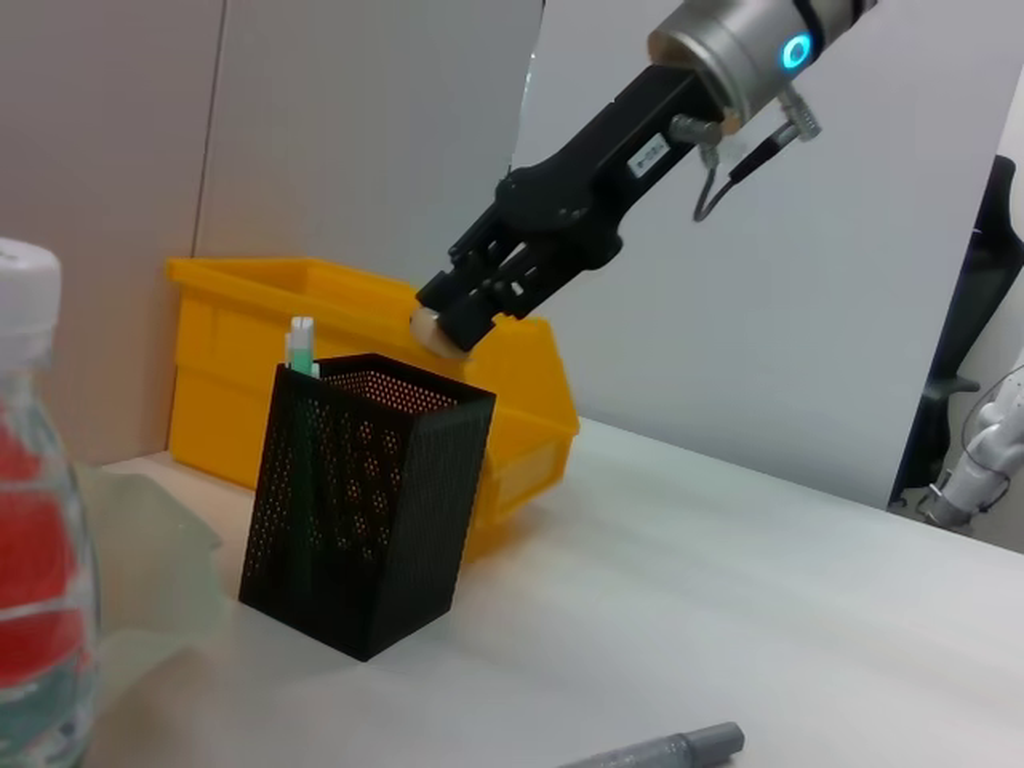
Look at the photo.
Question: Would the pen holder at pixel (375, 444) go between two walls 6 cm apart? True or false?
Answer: false

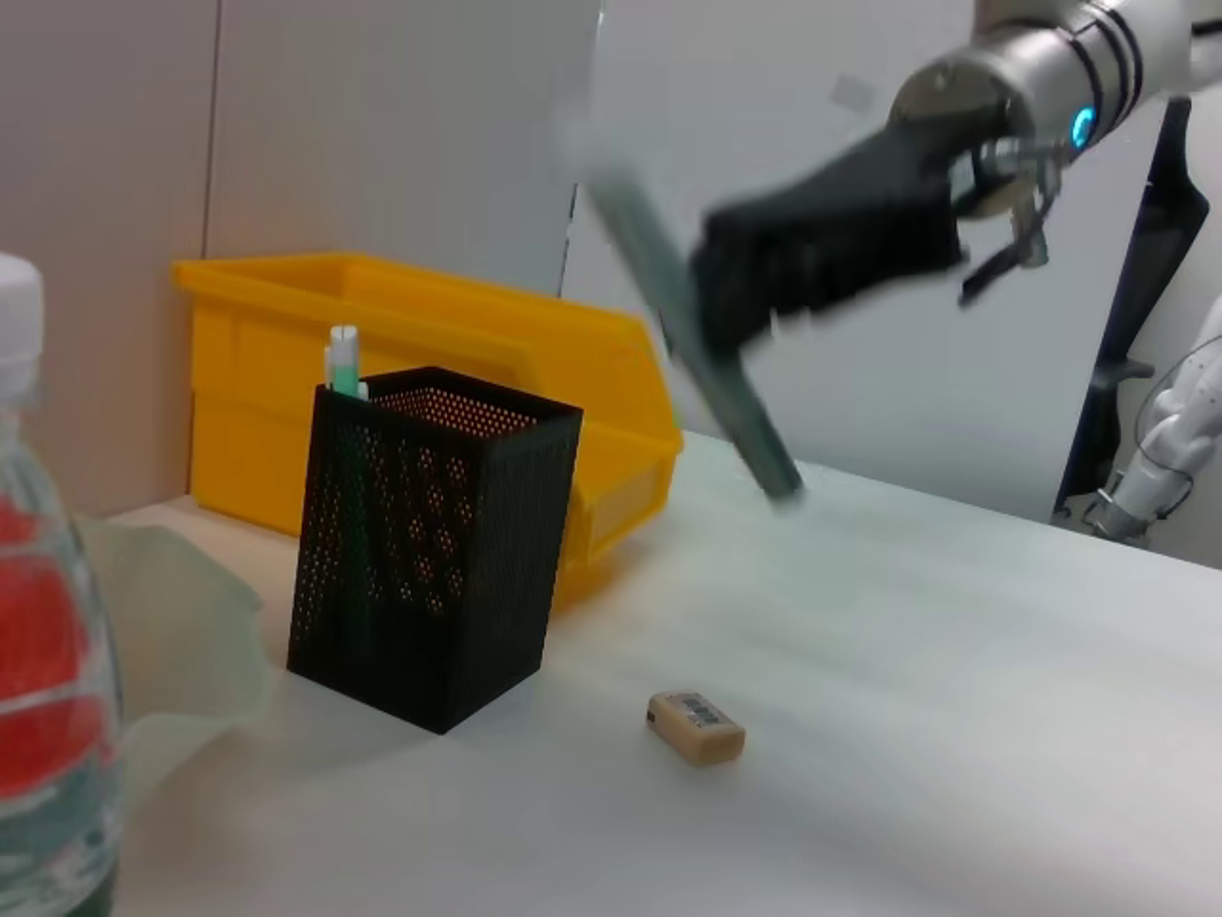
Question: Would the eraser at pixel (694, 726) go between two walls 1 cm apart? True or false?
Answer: false

